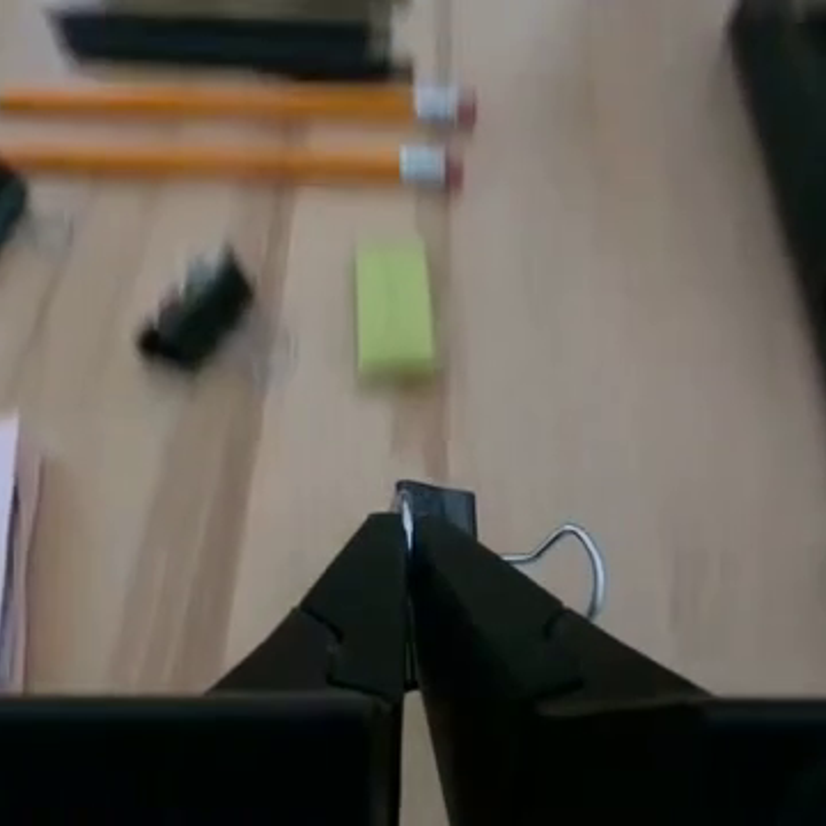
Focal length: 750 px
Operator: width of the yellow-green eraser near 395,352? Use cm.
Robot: 2.0 centimetres or so.
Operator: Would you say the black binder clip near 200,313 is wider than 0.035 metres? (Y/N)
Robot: N.
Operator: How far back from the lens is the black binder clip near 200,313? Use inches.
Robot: Maybe 7.9 inches.
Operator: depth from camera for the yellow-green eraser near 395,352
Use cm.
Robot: It's roughly 19.2 centimetres from the lens.
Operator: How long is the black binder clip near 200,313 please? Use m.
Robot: About 0.034 metres.
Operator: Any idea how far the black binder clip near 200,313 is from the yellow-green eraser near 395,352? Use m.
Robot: Straight line: 0.054 metres.
